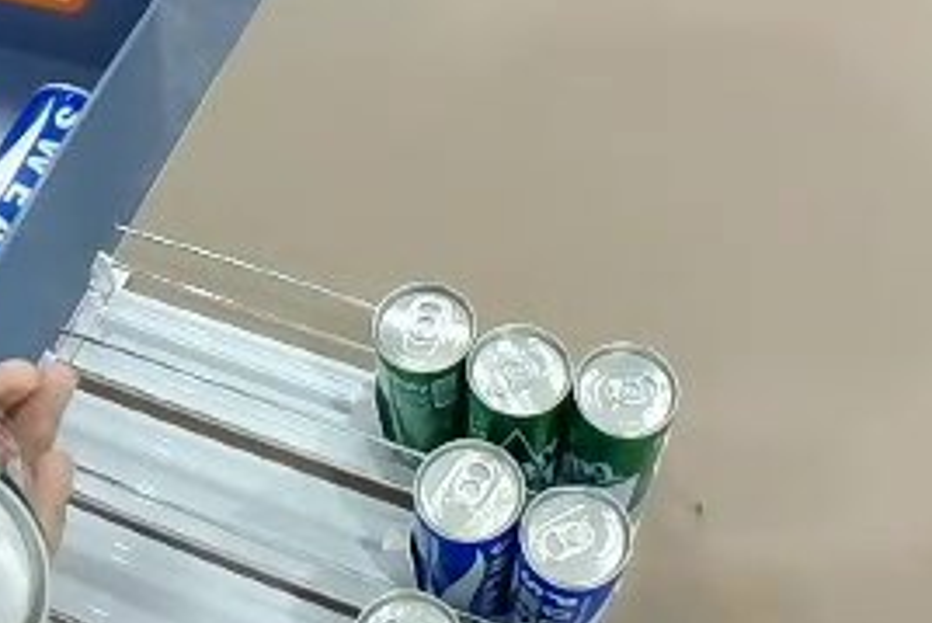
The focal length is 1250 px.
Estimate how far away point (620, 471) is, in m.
0.609
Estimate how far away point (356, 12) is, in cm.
93.4
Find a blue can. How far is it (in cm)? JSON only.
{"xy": [467, 489], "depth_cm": 57.1}
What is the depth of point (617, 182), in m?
0.832
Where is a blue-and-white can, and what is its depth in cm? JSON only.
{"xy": [579, 534], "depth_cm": 55.6}
